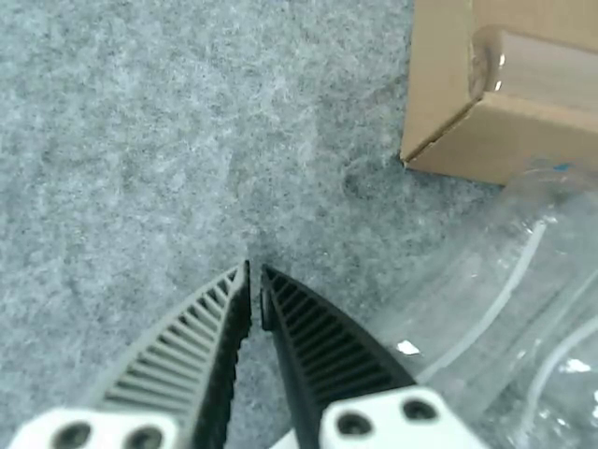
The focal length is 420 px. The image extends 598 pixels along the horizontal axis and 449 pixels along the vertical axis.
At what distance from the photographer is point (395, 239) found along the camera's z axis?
172 mm

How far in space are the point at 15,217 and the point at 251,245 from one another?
8.9cm

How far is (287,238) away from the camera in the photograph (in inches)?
6.59

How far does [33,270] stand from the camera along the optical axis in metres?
0.155

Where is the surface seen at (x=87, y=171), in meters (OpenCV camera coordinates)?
(-0.082, -0.022, 0.164)

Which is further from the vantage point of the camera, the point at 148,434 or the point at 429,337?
the point at 429,337

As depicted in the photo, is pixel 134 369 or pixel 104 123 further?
pixel 104 123

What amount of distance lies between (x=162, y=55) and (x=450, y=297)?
5.99 inches

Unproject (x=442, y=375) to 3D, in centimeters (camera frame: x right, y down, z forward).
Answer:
(5.1, 5.2, 14.9)

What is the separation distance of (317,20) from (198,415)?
172 mm

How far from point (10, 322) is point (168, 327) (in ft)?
0.292

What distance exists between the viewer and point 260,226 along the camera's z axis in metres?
0.167

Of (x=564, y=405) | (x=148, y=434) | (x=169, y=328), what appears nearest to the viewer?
(x=148, y=434)

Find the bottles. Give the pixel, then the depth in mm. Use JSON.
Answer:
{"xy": [523, 310], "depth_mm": 158}

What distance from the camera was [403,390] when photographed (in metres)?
0.081

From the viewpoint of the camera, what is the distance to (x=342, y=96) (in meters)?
0.183

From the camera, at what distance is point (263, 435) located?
151 millimetres

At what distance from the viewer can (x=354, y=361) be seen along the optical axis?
3.60 inches
